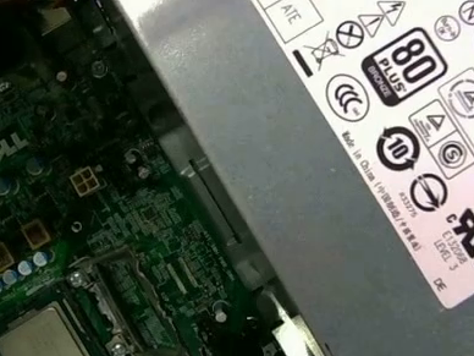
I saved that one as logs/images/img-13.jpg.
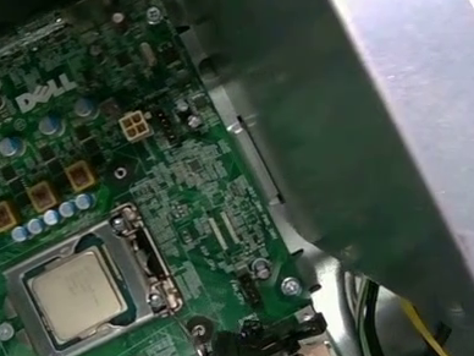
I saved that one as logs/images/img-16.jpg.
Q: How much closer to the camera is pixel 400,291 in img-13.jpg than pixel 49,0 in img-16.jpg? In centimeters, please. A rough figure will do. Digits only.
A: 7
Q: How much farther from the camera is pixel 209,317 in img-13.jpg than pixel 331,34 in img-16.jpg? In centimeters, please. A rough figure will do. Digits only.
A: 14
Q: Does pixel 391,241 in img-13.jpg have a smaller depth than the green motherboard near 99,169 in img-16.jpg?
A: yes
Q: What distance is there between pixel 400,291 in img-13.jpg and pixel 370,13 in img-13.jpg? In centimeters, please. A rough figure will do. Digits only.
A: 4
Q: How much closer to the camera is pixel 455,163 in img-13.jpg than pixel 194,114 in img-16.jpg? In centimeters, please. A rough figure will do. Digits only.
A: 13
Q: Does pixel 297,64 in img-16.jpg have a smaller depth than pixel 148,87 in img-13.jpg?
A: yes
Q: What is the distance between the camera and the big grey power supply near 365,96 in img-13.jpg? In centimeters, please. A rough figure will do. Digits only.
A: 8
